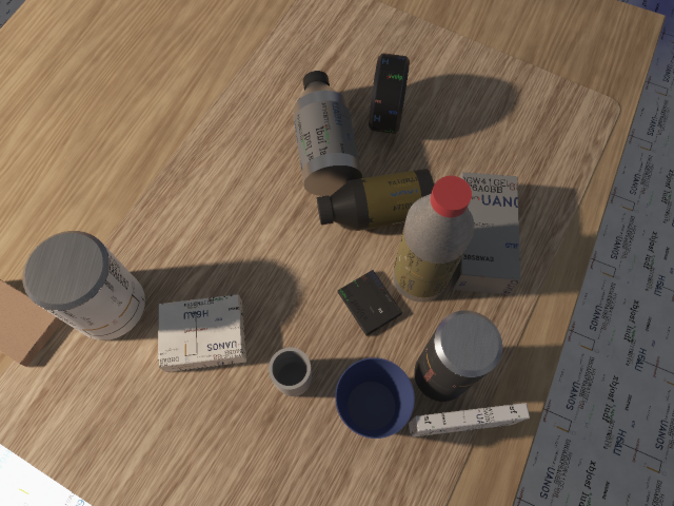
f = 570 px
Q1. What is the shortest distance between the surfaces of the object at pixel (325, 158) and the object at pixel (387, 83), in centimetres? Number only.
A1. 1.8

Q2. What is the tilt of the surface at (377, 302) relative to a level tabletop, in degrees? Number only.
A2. 0

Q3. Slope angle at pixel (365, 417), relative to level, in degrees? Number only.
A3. 0

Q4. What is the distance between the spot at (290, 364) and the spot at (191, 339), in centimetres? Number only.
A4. 9.9

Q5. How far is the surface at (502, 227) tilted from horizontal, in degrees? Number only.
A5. 0

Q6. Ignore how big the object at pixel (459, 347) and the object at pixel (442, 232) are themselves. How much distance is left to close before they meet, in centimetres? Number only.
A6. 5.0

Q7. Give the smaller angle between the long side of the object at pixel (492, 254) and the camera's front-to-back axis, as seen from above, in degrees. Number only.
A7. 5

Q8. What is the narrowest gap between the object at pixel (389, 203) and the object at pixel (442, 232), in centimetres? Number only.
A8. 2.4

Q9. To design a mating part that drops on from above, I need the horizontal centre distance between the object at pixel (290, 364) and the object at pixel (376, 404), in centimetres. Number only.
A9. 8.0

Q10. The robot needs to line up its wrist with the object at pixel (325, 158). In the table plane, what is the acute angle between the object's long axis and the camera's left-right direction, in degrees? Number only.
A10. 81

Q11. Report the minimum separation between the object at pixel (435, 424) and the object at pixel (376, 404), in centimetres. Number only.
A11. 0.5

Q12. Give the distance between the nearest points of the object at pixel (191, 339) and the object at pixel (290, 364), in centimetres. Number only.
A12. 3.1

